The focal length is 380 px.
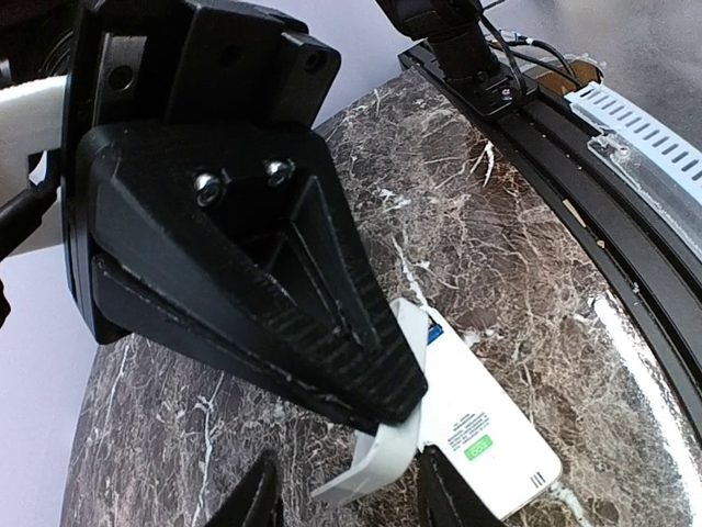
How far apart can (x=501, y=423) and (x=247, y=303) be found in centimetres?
15.4

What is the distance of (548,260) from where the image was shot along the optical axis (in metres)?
0.216

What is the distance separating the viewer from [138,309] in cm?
7.6

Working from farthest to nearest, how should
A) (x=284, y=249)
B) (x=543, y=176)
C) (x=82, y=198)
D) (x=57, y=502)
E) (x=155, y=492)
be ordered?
(x=57, y=502) → (x=155, y=492) → (x=543, y=176) → (x=284, y=249) → (x=82, y=198)

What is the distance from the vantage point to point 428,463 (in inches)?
3.08

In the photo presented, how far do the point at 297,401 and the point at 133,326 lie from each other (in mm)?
44

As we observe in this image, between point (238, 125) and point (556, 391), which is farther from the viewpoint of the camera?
point (556, 391)

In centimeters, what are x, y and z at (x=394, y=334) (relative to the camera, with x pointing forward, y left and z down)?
(8.4, -1.2, 1.6)

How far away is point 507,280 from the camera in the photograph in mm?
227

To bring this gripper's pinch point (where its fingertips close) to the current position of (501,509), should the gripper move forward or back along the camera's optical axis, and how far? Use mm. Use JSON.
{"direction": "forward", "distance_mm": 45}

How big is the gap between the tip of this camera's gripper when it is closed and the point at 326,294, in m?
0.047

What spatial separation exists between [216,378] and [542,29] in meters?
0.554

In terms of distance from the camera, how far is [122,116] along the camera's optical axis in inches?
2.80

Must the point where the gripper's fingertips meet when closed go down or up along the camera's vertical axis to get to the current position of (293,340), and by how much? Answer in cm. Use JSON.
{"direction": "up", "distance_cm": 4.0}

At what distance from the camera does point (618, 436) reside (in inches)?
5.38

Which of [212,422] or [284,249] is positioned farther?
[212,422]

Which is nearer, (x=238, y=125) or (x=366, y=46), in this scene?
(x=238, y=125)

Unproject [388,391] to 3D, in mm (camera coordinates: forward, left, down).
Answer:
(73, -9, 26)

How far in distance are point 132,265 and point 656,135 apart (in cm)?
32.6

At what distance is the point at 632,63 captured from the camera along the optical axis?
252 mm

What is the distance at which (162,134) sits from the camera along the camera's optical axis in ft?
0.232

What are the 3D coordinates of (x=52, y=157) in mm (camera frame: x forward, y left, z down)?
(76, 76, -28)

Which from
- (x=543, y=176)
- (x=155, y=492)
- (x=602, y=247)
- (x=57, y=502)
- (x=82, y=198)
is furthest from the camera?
(x=57, y=502)

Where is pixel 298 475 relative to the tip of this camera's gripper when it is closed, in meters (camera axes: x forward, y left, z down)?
(0.135, 0.032, 0.089)

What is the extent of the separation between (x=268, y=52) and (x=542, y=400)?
198mm

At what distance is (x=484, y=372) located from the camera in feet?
0.608

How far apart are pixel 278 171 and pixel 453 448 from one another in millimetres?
158
